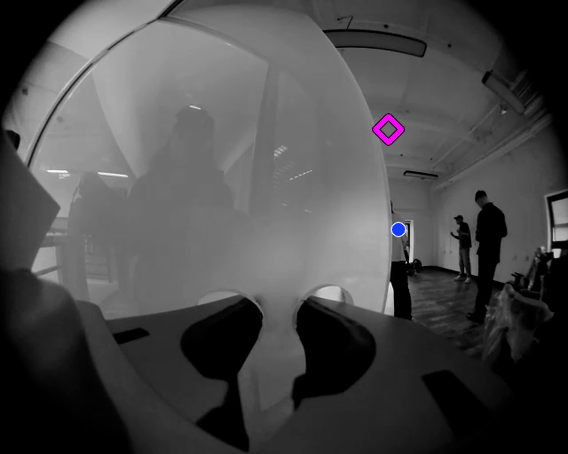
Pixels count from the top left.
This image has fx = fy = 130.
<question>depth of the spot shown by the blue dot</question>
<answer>128 cm, roughly.</answer>
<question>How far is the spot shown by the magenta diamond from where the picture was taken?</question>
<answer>Maybe 213 cm.</answer>
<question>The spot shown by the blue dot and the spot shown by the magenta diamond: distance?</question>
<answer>Best guess: 254 cm.</answer>
